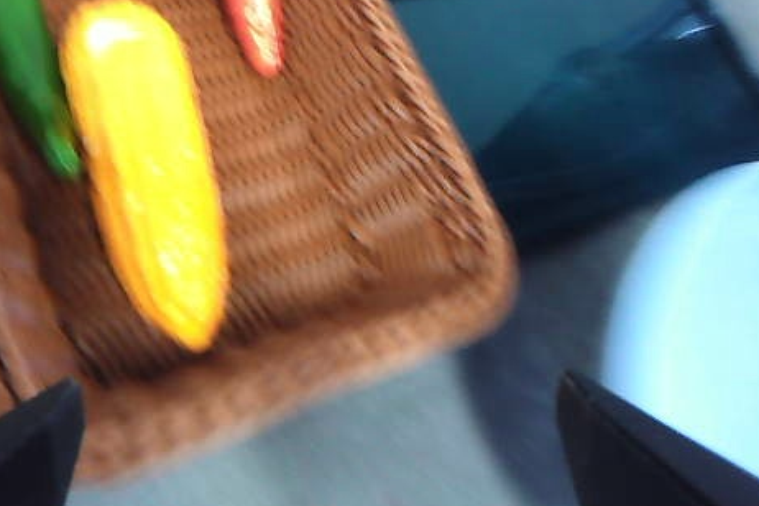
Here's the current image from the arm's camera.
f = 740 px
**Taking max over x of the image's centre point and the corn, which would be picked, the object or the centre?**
the centre

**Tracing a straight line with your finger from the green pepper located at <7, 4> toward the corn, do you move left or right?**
right

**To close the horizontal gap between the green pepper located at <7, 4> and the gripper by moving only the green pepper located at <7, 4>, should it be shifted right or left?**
right

